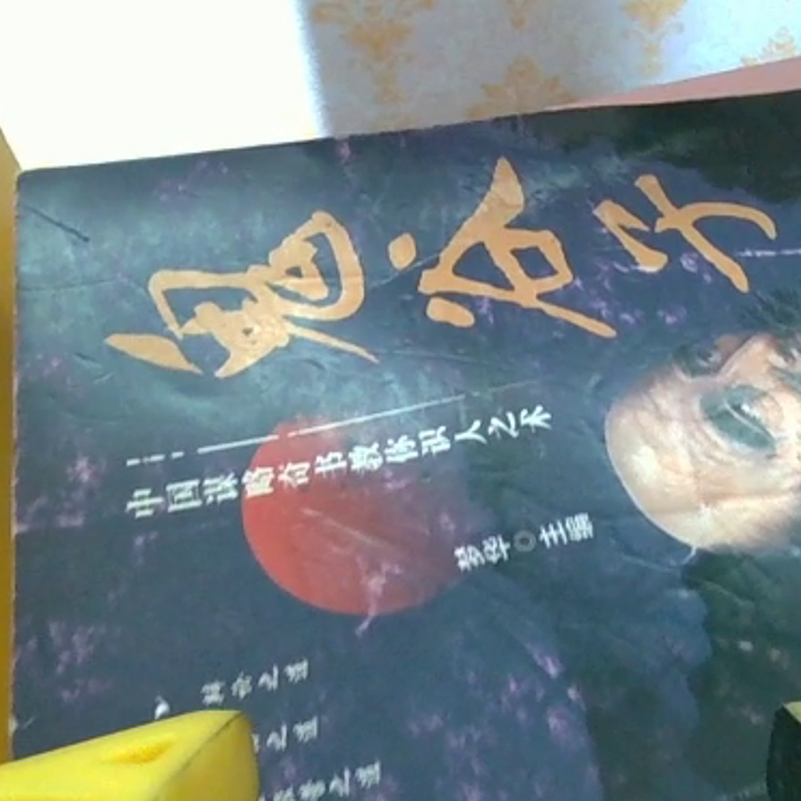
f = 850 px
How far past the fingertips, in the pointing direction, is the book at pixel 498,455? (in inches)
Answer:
2.0
